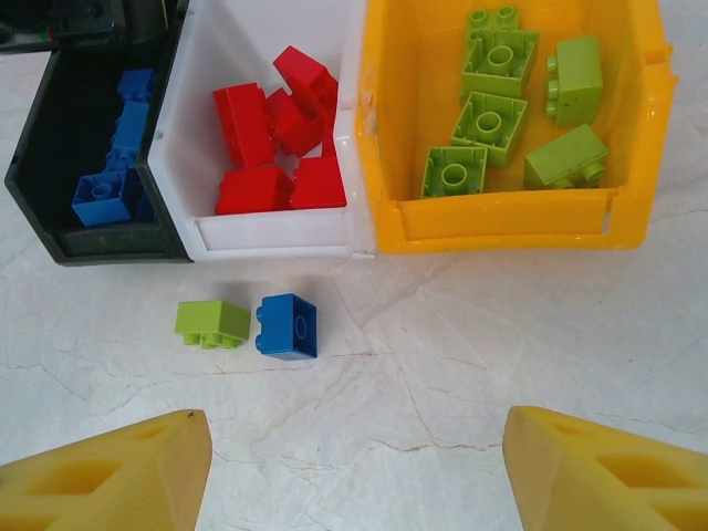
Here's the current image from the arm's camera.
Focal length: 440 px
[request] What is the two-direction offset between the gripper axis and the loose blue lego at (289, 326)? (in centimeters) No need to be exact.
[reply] In gripper coordinates, pointing the fingers straight at the loose blue lego at (289, 326) calls for a shift of 3 cm left and 6 cm down.
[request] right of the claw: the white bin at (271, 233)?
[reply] no
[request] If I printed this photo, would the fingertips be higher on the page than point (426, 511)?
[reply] Yes.
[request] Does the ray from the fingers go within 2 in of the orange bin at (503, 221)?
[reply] no
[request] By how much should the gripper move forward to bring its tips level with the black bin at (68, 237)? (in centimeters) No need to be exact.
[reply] 20 cm more.
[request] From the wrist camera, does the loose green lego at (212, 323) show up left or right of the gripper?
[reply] Going by the photo, left.
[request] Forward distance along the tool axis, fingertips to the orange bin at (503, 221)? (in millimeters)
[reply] Estimated 115 mm.
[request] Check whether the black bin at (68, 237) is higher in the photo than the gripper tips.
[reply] Yes.
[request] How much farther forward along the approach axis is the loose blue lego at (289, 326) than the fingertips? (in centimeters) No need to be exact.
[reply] About 12 cm, forward only.
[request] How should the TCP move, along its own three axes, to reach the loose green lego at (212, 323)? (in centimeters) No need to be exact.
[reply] It's 8 cm left, 7 cm down and 14 cm forward.
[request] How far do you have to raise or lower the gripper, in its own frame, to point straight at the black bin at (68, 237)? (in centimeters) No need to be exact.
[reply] The up/down move of the end effector in its own frame that lines it up with the black bin at (68, 237) is 4 cm down.
